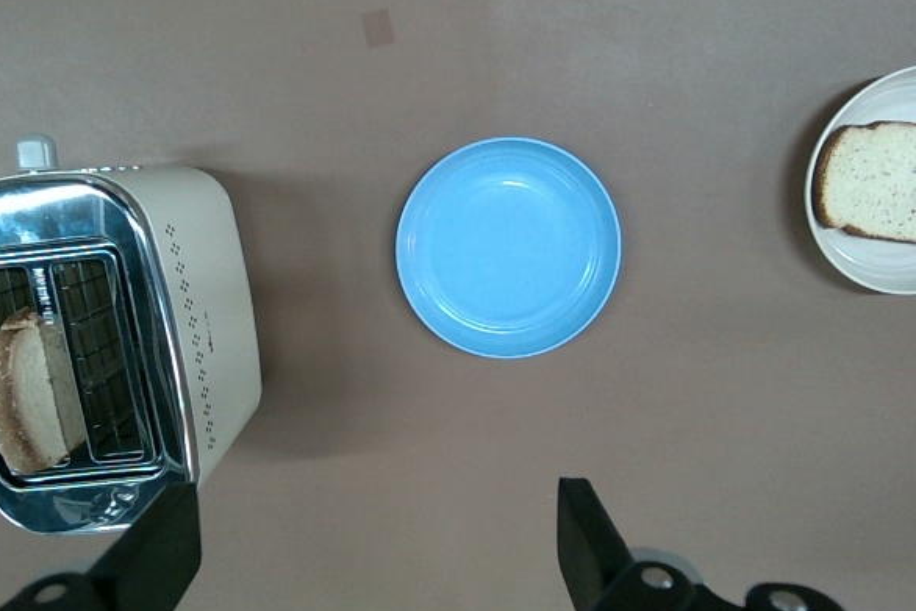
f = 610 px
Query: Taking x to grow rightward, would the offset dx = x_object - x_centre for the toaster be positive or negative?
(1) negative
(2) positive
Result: (1)
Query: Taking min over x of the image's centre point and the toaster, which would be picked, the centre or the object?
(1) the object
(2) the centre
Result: (1)
